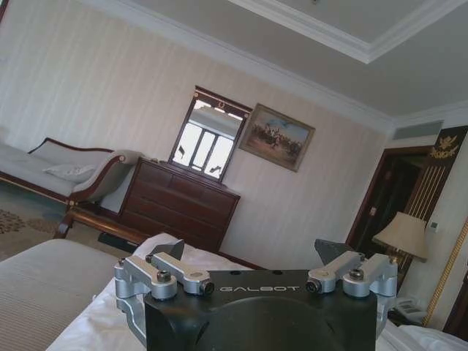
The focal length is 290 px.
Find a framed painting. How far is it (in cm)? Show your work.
Position in the image: (275, 137)
Endpoints: (248, 125), (306, 150)
Size in pixels = sqrt((306 - 248)^2 + (150 - 125)^2) = 63 px
Real size: about 81.1 cm
Depth = focal length * real size / size in pixels = 290 * 81.1 / 63 = 373.3 cm
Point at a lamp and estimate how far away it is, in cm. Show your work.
Position in the image: (404, 234)
Endpoints: (399, 249), (412, 216)
Size in pixels = sqrt((412 - 399)^2 + (249 - 216)^2) = 35 px
Real size: about 30.1 cm
Depth = focal length * real size / size in pixels = 290 * 30.1 / 35 = 249.4 cm
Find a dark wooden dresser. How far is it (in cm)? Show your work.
Position in the image: (170, 200)
Endpoints: (129, 188), (227, 227)
Size in pixels = sqrt((227 - 129)^2 + (227 - 188)^2) = 105 px
Real size: about 114.0 cm
Depth = focal length * real size / size in pixels = 290 * 114.0 / 105 = 314.9 cm
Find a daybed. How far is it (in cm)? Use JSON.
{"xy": [22, 168], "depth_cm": 271.6}
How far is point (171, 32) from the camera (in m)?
3.454
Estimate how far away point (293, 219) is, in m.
3.719
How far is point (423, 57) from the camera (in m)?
2.275
